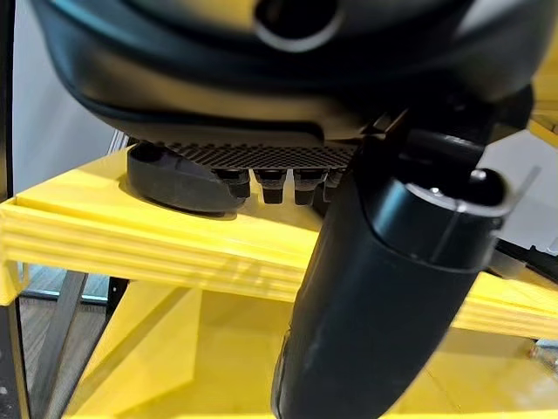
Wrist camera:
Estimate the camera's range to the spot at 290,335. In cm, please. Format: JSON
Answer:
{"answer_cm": 8.9}
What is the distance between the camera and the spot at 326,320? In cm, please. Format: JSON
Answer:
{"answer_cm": 7.5}
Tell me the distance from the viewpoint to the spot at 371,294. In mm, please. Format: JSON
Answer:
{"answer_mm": 66}
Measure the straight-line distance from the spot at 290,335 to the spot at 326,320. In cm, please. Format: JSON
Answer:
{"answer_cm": 2.1}
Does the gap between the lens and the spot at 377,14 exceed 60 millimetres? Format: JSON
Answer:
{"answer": false}
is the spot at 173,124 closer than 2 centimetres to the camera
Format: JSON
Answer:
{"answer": false}
